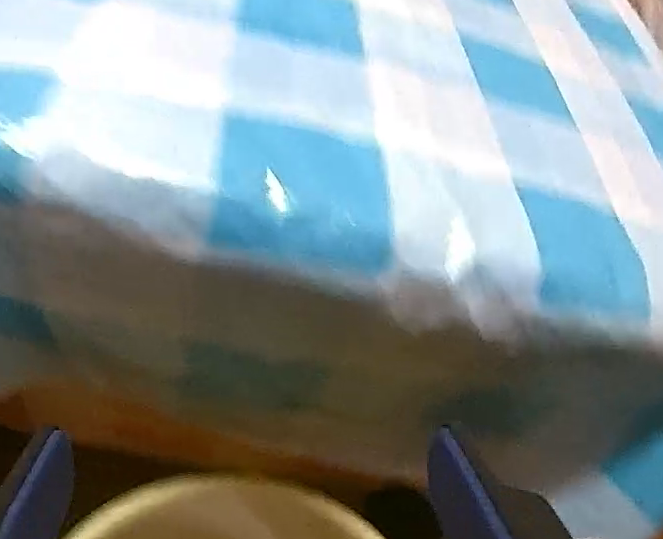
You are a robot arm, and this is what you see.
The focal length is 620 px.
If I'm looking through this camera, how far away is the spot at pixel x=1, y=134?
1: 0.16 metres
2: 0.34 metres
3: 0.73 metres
1
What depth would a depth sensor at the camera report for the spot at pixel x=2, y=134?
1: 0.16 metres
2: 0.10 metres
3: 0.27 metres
1
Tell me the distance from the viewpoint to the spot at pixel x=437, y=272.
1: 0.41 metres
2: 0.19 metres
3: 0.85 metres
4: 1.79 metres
2
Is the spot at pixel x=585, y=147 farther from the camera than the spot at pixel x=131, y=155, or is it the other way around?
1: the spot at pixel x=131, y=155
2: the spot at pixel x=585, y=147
2
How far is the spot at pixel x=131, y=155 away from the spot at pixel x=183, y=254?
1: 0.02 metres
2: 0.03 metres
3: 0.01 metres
2
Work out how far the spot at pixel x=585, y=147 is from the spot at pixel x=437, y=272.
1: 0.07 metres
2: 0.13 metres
2
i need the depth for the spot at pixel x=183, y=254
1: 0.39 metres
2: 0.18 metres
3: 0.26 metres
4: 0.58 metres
2
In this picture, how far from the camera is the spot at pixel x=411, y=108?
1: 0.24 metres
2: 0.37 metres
1
